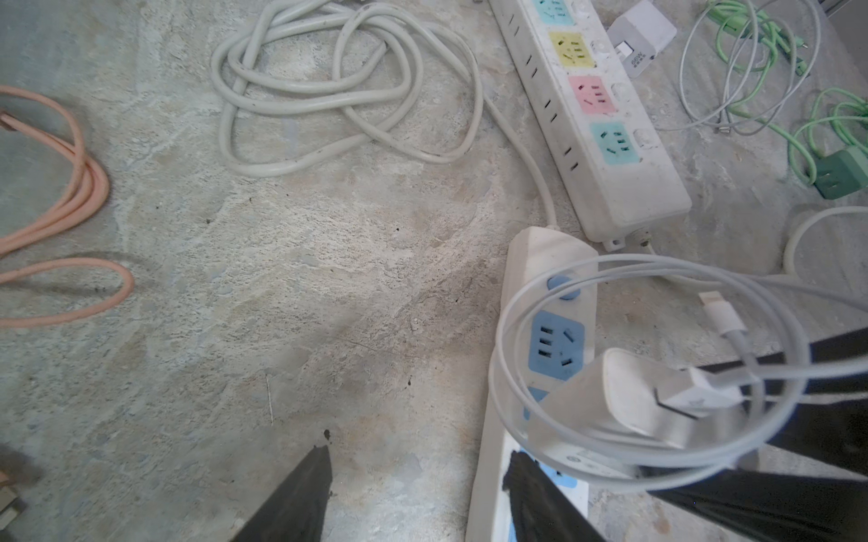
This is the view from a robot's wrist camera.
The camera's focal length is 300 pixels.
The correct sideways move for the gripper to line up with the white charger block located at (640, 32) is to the right.
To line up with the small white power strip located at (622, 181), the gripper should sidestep right.
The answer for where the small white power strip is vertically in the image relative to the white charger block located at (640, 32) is down.
